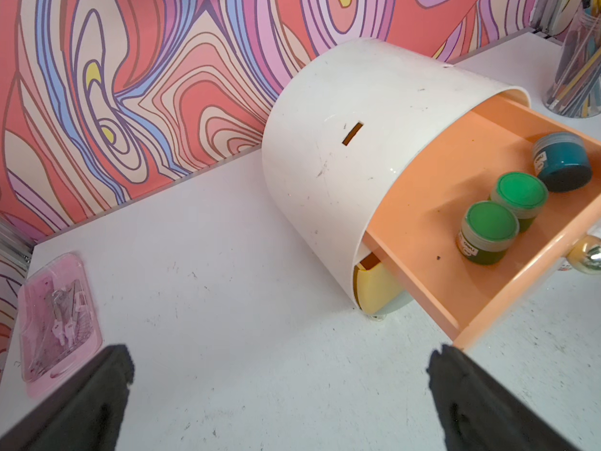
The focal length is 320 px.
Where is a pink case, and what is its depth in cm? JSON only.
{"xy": [59, 326], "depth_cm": 48.6}
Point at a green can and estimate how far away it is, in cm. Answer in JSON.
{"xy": [489, 230], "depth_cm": 22.8}
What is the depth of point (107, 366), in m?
0.089
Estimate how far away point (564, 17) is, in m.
0.684
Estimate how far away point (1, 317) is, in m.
0.564
